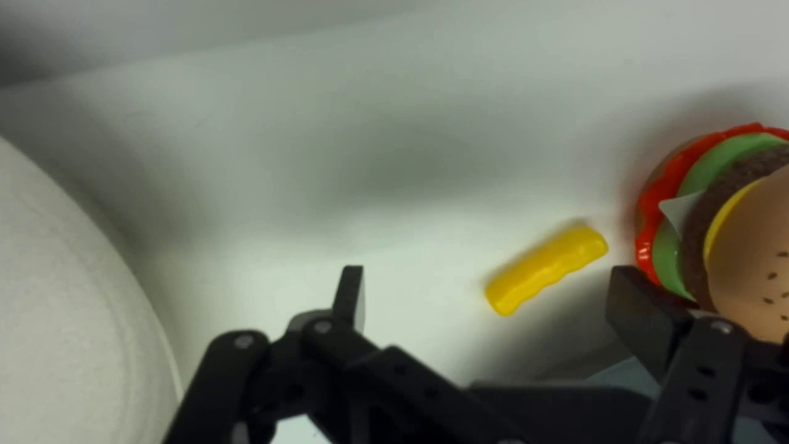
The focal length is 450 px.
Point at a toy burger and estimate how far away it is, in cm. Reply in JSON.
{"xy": [749, 252], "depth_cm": 14.0}
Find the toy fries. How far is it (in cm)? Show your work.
Pixel: (546, 270)
Endpoints: (490, 302), (599, 233)
Apparent span = √((599 - 490)² + (302 - 233)²) = 129 px
Real span ≈ 5.3 cm
Distance = focal length · real span / apparent span = 450 · 5.3 / 129 = 18.5 cm
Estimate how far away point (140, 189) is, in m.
0.169
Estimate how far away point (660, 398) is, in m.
0.082
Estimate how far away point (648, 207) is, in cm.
17.5
